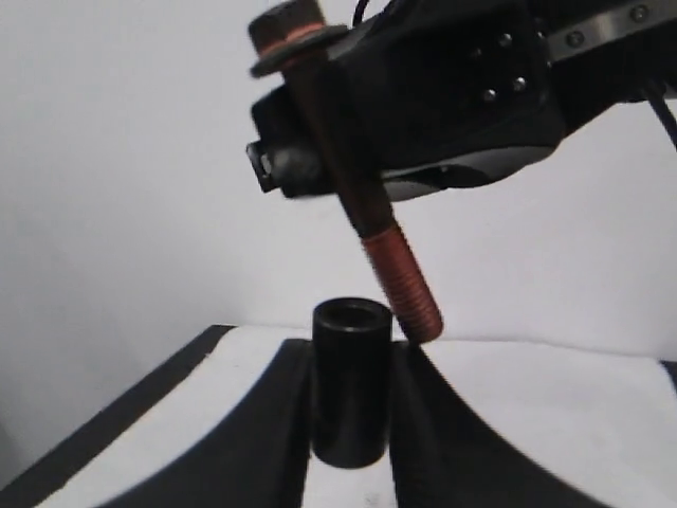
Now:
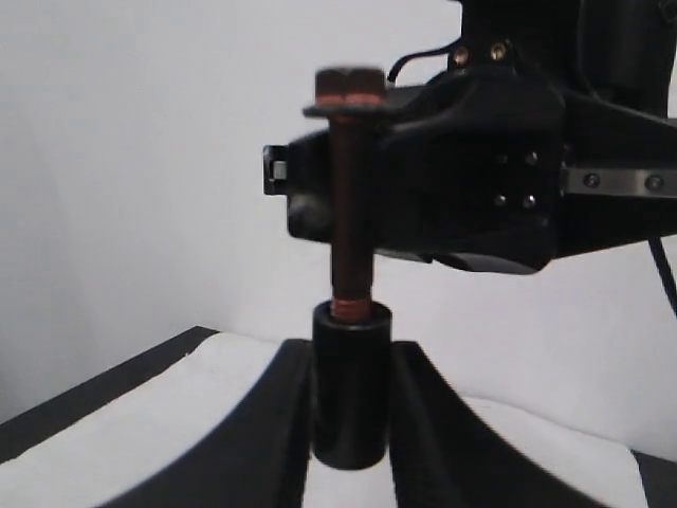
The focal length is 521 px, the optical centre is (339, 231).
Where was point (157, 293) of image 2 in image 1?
[167, 301]
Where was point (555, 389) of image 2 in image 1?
[575, 318]
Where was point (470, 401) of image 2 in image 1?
[493, 346]
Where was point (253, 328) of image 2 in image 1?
[268, 316]
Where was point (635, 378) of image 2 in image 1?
[651, 292]
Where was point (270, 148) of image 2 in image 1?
moved
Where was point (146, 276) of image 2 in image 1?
[153, 286]
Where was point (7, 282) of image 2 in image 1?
[19, 317]
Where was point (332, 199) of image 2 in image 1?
moved
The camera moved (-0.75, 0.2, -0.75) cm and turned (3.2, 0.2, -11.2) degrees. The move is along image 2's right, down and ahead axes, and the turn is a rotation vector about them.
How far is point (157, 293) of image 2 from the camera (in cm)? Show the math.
Same point in image 1: (167, 301)
Lens distortion: small
Without the rotation = (167, 301) rotated by (-3.2, -0.2, 11.2) degrees = (150, 295)
Parallax in x = 150 - 157 = -7 px, too small to triangulate
Estimated depth ~ 87.5 cm
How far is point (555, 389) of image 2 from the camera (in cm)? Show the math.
Same point in image 1: (575, 318)
Lens distortion: small
Without the rotation = (575, 318) rotated by (-3.2, -0.2, 11.2) degrees = (551, 393)
Parallax in x = 551 - 555 = -4 px, too small to triangulate
Estimated depth ~ 66.2 cm
